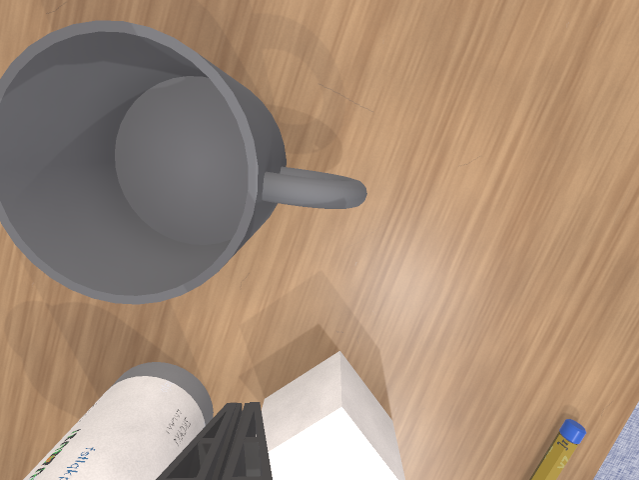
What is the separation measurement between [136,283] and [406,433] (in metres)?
0.170

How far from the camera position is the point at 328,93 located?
0.201 meters

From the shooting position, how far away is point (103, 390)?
0.780 ft

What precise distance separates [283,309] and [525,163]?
0.141 meters

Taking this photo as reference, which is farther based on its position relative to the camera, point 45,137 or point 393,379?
point 393,379

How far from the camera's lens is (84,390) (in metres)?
0.238

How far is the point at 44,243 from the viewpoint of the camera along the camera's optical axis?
0.474 ft

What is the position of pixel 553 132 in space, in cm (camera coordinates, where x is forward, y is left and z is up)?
(20.1, -11.1, 5.1)

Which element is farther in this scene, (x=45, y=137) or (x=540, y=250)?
(x=540, y=250)

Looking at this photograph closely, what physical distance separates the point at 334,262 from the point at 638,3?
18.0cm

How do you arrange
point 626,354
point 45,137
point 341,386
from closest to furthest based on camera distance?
point 45,137 → point 341,386 → point 626,354

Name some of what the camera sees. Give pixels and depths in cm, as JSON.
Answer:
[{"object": "block", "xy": [329, 428], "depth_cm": 18.1}, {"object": "mug", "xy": [140, 163], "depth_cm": 20.7}]

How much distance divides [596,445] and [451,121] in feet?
0.638

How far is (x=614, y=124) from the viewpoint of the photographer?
0.200 m

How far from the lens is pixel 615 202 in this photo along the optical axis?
207 millimetres

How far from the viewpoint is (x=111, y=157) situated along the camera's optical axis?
0.667 ft

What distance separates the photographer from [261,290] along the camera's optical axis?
22.2cm

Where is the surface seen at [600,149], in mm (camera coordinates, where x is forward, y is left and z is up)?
(202, -134, 43)
